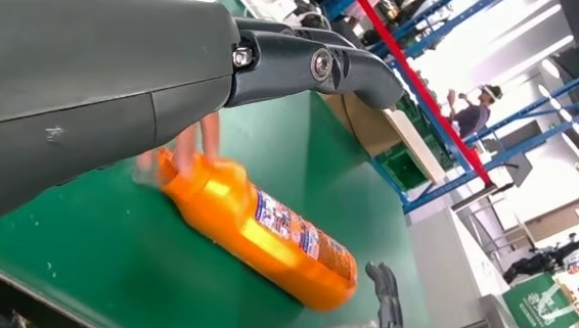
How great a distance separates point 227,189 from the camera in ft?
1.334

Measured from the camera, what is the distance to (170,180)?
0.396 meters

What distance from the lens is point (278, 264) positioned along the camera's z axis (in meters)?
0.445

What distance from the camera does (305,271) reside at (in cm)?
45.5
